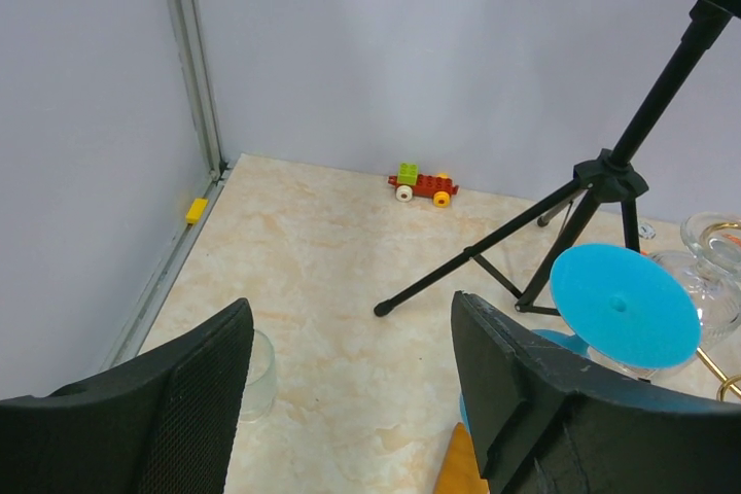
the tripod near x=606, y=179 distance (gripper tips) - 37 centimeters
